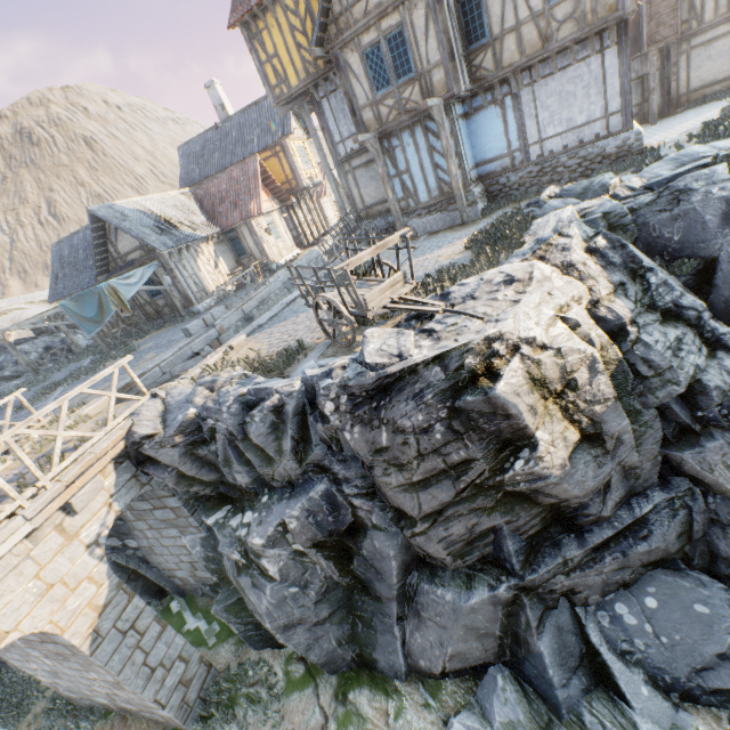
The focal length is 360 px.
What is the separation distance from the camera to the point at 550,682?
22.2 ft

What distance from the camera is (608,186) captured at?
934 cm

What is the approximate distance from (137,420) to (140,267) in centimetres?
1295

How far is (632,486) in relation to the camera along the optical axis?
22.2ft

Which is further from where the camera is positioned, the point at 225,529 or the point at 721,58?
the point at 721,58

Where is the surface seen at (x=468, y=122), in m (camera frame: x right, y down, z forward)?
(3.87, -9.09, 13.69)

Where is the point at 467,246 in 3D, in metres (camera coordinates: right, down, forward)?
(2.88, -3.33, 10.30)

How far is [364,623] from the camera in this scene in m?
7.75

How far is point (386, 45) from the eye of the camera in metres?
12.1

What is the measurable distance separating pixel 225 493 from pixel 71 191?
302 ft

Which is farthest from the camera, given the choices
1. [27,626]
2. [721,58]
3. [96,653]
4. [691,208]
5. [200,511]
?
[721,58]

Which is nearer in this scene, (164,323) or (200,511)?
(200,511)

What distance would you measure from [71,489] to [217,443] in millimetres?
2608

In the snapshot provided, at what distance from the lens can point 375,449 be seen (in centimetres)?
595

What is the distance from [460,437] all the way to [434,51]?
1260 centimetres

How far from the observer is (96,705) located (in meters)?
9.00

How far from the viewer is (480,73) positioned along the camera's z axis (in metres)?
12.3

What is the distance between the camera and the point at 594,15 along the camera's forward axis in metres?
10.4

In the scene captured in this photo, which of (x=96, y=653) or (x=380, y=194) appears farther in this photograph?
(x=380, y=194)

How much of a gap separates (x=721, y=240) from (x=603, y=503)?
5730 millimetres

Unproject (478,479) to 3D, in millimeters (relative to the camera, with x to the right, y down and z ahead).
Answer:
(1860, 1878, 5980)

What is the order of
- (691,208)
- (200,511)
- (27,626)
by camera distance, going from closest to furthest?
(27,626), (691,208), (200,511)

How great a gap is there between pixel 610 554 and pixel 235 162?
28638 mm
